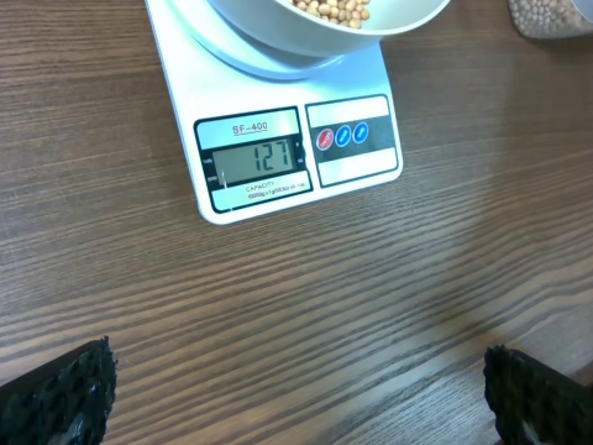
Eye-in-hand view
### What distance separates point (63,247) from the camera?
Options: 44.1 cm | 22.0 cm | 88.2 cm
22.0 cm

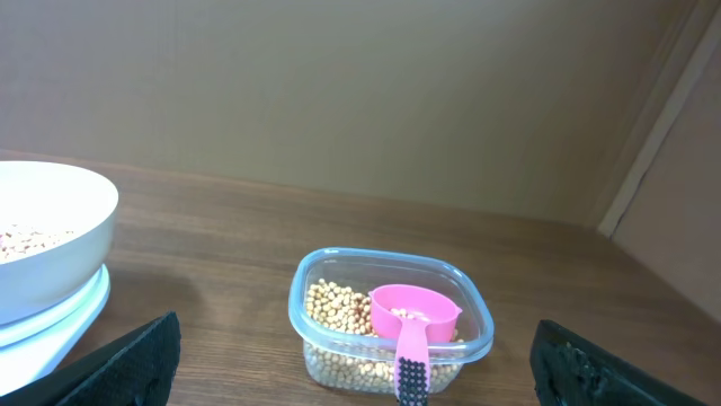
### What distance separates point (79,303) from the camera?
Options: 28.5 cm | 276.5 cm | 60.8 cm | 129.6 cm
28.5 cm

